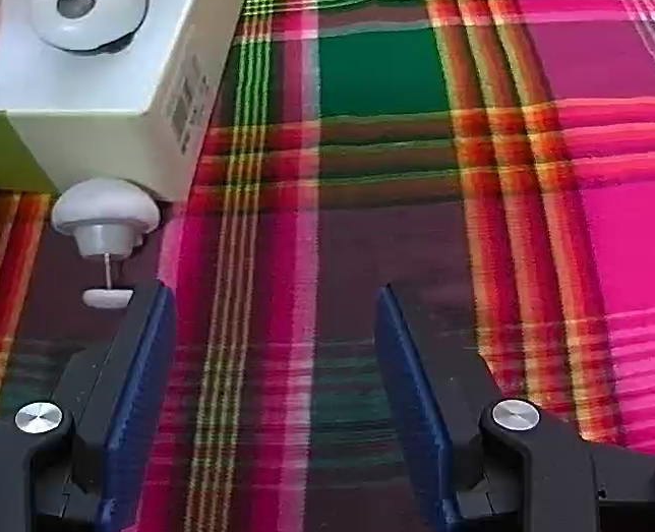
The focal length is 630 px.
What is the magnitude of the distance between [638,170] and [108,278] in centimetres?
13.8

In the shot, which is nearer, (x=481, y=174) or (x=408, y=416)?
(x=408, y=416)

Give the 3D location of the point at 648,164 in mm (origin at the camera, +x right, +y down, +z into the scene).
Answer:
(87, -23, 152)

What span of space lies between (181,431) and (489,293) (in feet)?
0.24

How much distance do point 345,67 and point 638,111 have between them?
88 mm

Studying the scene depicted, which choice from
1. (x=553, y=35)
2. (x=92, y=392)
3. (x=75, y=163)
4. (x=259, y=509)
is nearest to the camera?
(x=92, y=392)

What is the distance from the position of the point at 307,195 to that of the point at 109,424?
0.296 feet

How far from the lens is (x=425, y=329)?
106 millimetres

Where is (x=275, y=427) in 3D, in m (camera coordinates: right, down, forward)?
(-0.011, 0.035, 0.131)

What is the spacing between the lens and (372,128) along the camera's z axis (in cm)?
16.6

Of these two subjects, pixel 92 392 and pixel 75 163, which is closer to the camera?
pixel 92 392

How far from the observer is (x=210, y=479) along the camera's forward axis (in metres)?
0.13

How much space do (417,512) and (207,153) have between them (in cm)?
10.7

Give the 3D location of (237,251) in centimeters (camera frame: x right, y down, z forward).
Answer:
(-2.2, -0.3, 15.2)

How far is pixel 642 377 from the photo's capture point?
127 mm

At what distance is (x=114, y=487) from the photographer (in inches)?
2.99

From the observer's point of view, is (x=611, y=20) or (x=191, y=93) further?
(x=611, y=20)

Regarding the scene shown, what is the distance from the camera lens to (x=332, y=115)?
0.17 metres

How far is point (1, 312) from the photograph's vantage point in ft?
0.48

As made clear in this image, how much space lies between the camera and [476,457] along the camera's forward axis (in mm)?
80

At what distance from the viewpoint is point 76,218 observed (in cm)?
13.6

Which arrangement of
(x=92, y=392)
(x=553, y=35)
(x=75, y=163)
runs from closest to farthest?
(x=92, y=392), (x=75, y=163), (x=553, y=35)

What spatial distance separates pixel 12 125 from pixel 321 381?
0.09m
